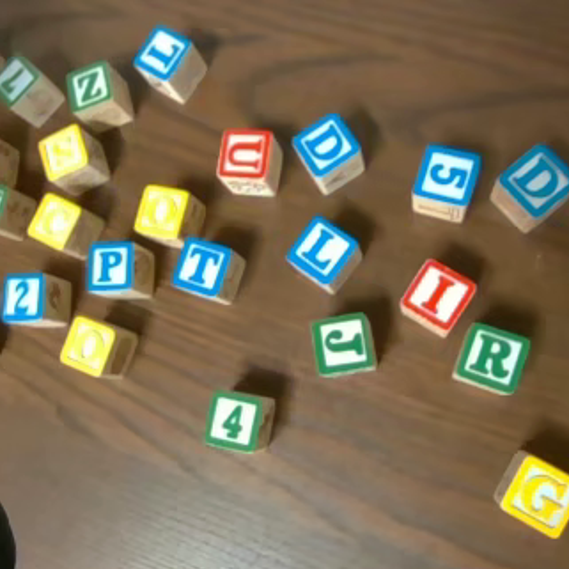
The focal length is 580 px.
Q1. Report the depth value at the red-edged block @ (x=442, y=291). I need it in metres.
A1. 0.30 m

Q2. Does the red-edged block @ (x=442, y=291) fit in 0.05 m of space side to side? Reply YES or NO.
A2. YES

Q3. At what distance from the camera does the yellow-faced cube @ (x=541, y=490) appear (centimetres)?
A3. 28 cm

